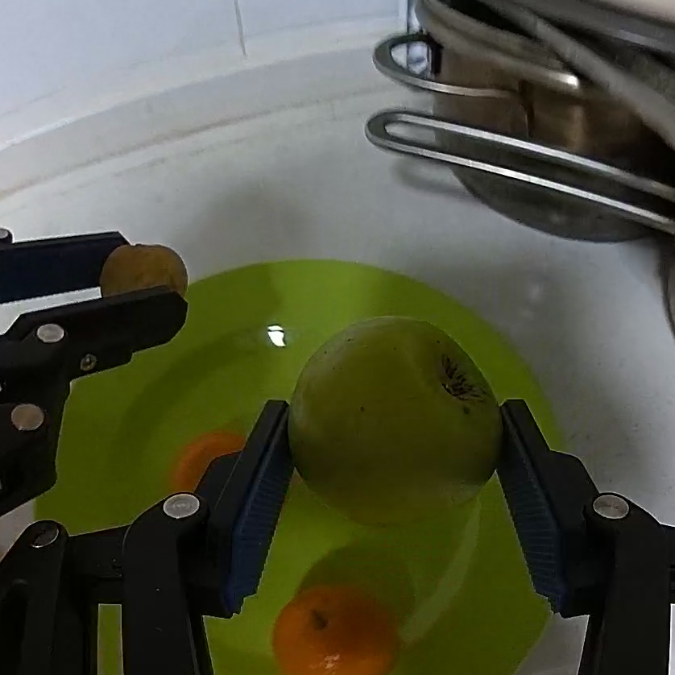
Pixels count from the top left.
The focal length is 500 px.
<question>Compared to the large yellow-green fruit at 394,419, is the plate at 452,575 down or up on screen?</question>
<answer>down</answer>
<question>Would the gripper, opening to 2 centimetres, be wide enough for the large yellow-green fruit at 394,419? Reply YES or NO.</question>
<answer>NO</answer>
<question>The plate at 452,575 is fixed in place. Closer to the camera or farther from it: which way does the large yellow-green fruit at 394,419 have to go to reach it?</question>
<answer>farther</answer>
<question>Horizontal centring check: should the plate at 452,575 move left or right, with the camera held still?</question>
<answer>left</answer>
